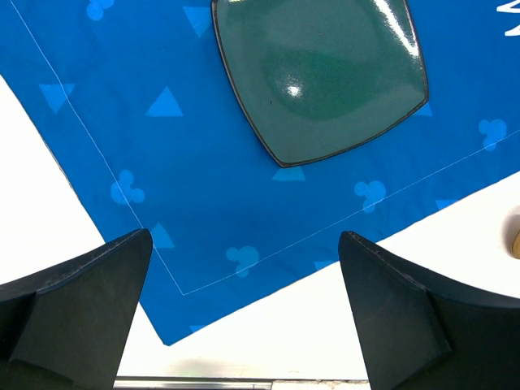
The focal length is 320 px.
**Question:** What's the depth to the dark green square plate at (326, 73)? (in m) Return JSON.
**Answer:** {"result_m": 0.309}

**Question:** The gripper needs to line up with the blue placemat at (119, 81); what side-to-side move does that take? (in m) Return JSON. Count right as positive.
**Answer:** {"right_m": -0.126}

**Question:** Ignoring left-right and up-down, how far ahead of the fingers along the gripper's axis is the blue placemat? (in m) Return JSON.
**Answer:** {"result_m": 0.197}

